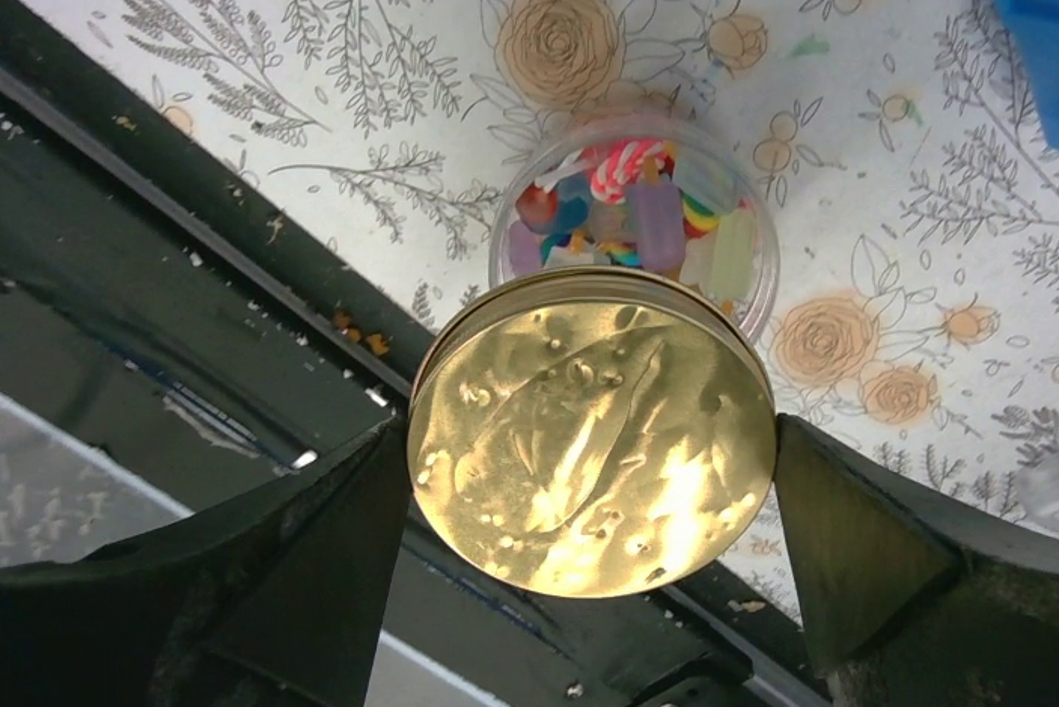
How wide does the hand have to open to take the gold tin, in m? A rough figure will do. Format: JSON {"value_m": 0.08}
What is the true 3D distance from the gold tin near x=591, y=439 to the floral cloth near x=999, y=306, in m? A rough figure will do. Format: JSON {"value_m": 0.19}
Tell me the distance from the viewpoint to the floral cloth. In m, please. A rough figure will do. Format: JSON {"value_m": 0.25}
